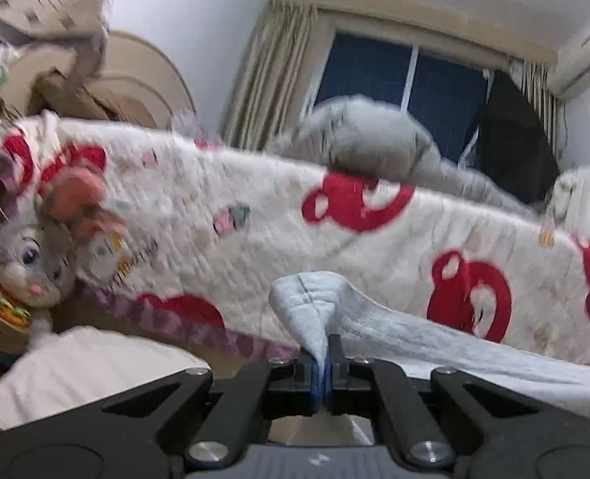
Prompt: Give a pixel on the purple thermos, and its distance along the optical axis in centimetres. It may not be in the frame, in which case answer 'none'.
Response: none

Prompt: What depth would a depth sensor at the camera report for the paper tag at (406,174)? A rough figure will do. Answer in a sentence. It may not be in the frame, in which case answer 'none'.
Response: none

Prompt: i need the depth for the bed at (261,224)
A rough figure will do. Answer in a sentence. It may not be in the frame, in which case answer 'none'.
Response: Relative to the camera, the bed at (261,224) sits at a depth of 74 centimetres.

Prompt: Can you tell how far the plush rabbit is from the camera? A rough figure will do. Answer in a sentence. It may not be in the frame, in which case answer 'none'.
Response: In camera coordinates, the plush rabbit has a depth of 57 centimetres.

